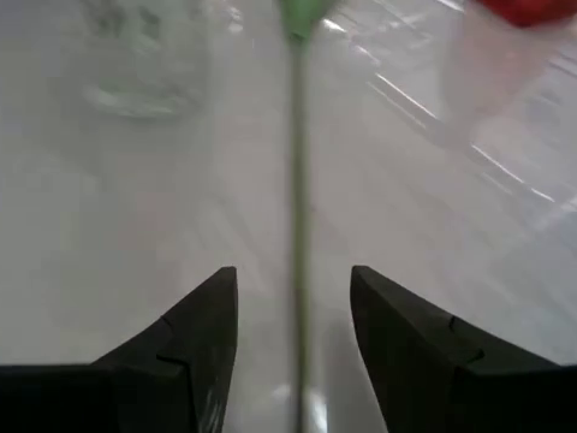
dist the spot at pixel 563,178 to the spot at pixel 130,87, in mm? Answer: 205 millimetres
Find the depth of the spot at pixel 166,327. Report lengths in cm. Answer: 6.7 centimetres
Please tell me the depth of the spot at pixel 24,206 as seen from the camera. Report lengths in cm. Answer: 14.3 centimetres
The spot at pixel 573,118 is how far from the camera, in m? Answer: 0.201 metres
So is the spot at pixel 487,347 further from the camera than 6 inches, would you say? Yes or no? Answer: no
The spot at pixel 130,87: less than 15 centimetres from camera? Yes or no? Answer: no
